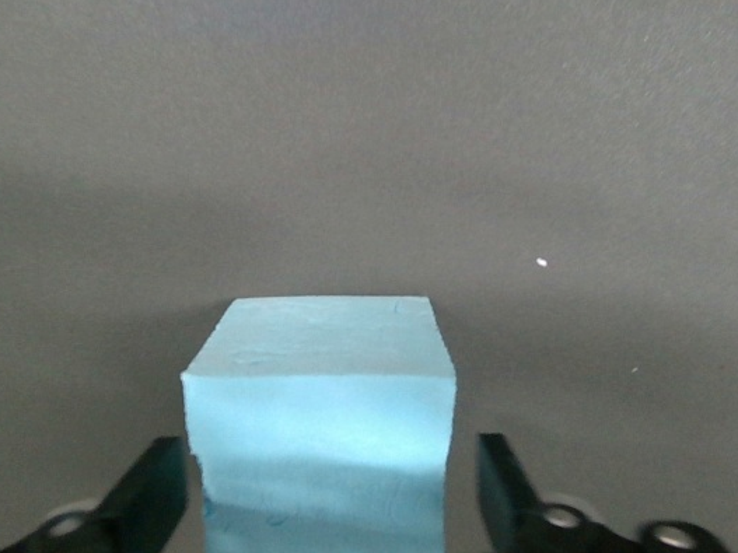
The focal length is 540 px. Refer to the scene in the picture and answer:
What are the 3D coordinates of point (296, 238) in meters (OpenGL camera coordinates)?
(-0.022, 0.012, -0.165)

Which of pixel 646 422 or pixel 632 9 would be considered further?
pixel 646 422

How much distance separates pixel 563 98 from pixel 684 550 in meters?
0.117

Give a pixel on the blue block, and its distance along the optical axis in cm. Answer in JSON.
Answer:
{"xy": [321, 459], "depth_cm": 12.3}

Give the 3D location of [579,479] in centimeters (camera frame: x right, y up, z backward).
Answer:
(7.3, -7.0, -18.8)

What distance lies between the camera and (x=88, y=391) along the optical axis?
0.176 m

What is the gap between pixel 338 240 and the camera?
6.51 inches

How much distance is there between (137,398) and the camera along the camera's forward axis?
17.7 cm

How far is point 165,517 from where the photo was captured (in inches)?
5.51

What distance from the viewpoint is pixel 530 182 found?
6.39 inches

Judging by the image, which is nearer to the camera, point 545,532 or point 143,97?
point 545,532

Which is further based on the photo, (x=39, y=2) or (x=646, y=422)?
(x=646, y=422)

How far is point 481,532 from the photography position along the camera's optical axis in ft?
0.633

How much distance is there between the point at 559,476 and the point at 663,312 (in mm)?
66

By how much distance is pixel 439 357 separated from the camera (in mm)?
129

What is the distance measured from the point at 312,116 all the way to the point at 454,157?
0.141ft

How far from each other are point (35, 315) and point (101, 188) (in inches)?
1.85

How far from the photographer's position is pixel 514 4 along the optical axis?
0.150m
